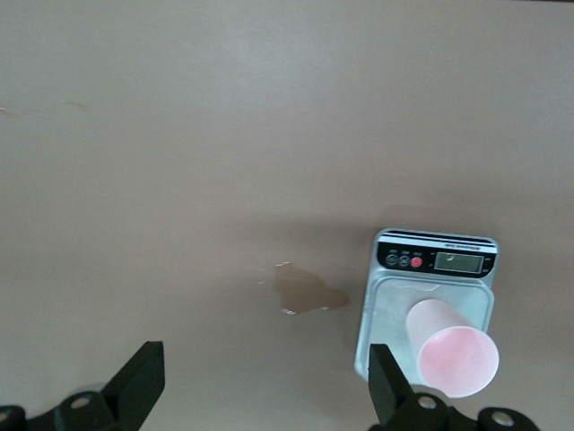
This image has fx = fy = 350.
Range to the spot at (356, 402)?
0.486 m
is there a wet-looking stain here
(Y/N)
Y
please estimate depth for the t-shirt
not in view
